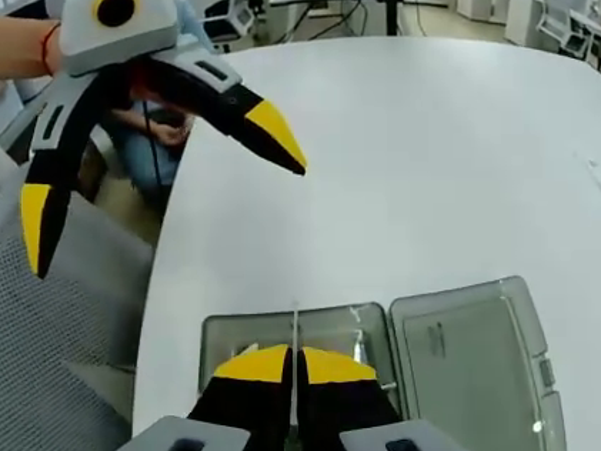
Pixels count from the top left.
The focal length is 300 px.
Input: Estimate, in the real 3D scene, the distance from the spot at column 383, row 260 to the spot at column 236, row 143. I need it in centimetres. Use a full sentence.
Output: The spot at column 383, row 260 and the spot at column 236, row 143 sit about 23.7 cm from each other.
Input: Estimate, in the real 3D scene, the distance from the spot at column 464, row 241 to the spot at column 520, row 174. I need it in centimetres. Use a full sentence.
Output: The spot at column 464, row 241 and the spot at column 520, row 174 are 14.0 cm apart.
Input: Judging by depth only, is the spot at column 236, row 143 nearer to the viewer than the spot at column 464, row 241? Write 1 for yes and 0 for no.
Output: 0
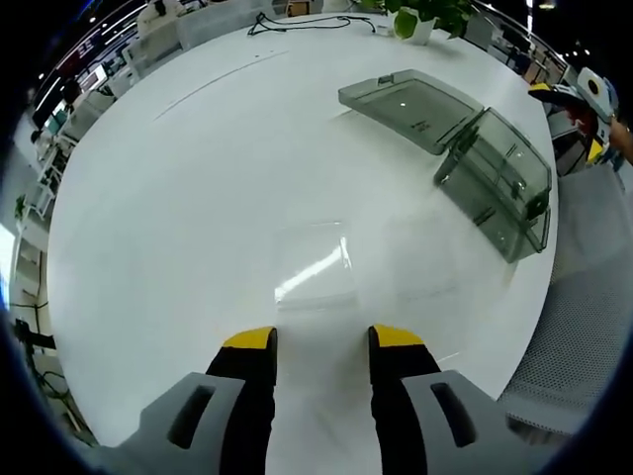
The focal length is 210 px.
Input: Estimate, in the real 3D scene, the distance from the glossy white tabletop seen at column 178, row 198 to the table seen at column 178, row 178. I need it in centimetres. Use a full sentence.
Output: The glossy white tabletop seen at column 178, row 198 and the table seen at column 178, row 178 sit about 2.7 cm from each other.
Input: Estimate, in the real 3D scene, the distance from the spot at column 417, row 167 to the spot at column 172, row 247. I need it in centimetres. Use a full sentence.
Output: The spot at column 417, row 167 and the spot at column 172, row 247 are 22.4 cm apart.
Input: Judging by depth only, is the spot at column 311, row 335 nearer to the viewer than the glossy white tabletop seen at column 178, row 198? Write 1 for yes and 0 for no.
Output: 1
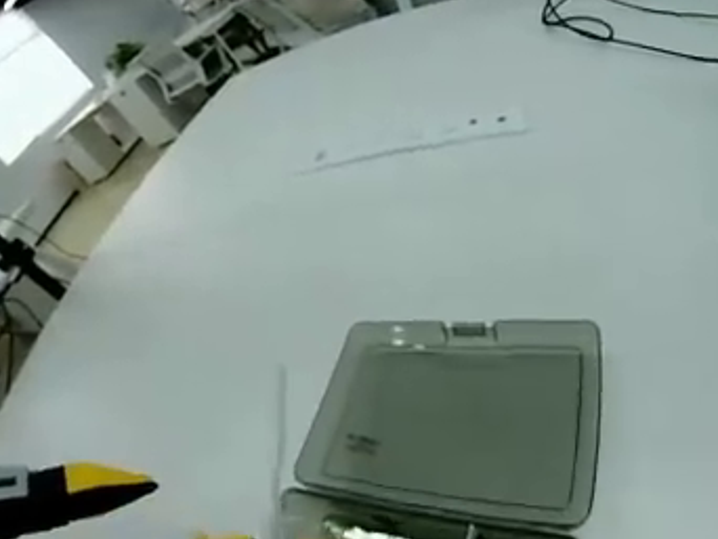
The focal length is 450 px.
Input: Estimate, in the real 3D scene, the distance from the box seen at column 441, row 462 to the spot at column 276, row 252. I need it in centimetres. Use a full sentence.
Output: The box seen at column 441, row 462 and the spot at column 276, row 252 sit about 29.3 cm from each other.
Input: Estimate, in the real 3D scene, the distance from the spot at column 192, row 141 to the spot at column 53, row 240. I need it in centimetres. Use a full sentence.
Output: The spot at column 192, row 141 and the spot at column 53, row 240 are 391.5 cm apart.
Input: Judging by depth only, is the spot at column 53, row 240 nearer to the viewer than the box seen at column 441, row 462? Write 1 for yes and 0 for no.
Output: 0
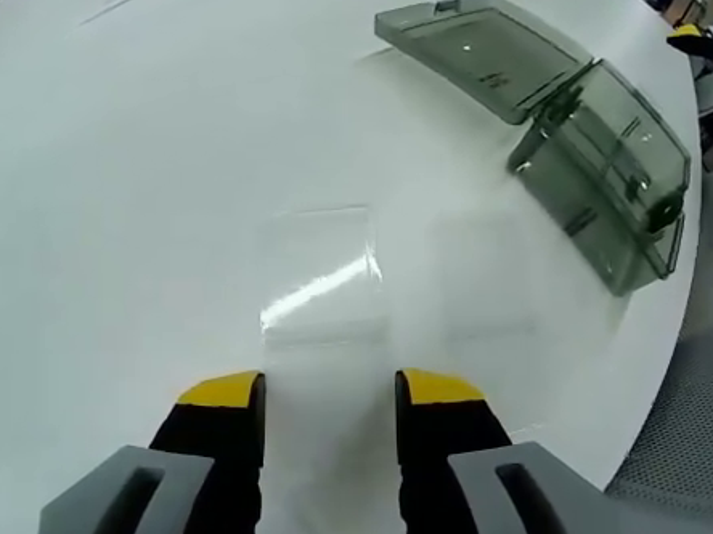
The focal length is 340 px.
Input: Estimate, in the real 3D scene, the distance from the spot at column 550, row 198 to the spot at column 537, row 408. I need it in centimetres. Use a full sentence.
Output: The spot at column 550, row 198 and the spot at column 537, row 408 sit about 11.8 cm from each other.
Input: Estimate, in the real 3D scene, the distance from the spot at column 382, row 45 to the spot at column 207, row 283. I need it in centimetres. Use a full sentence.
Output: The spot at column 382, row 45 and the spot at column 207, row 283 are 19.8 cm apart.
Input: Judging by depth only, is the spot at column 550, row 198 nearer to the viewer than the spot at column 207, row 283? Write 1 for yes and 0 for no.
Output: 0
